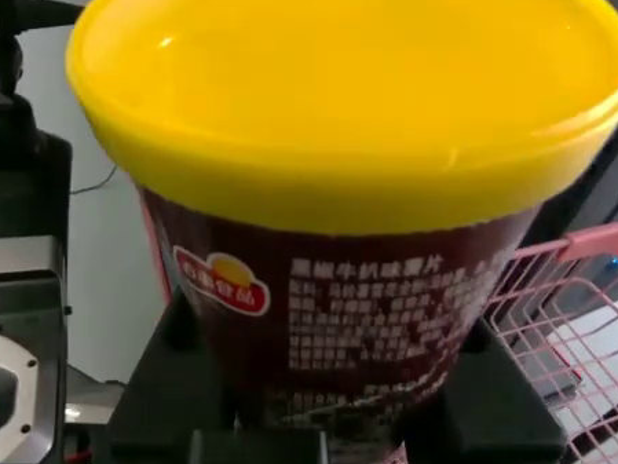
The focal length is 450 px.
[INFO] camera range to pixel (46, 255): 41.7 centimetres.
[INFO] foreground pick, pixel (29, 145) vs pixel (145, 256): Pixel (29, 145).
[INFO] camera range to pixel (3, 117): 45.6 centimetres.
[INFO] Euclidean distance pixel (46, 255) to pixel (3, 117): 16.9 centimetres.
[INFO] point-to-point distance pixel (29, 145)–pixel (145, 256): 66.2 centimetres.
